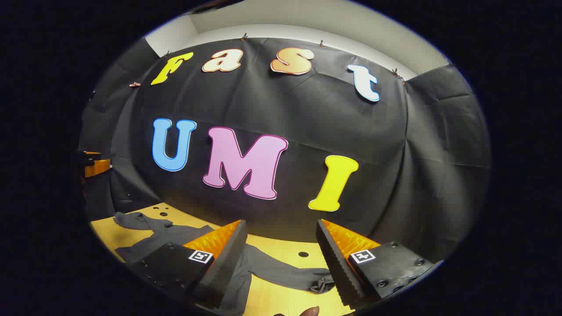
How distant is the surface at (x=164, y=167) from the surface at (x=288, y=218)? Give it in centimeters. 74.1 centimeters
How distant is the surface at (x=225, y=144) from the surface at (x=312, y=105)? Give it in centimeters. 42.1 centimeters
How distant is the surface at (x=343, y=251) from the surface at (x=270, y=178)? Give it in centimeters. 52.0 centimeters
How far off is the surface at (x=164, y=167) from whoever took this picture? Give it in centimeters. 58.7 centimeters
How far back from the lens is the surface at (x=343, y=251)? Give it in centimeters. 7.3 centimeters
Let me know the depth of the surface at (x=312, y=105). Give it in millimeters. 560 millimeters
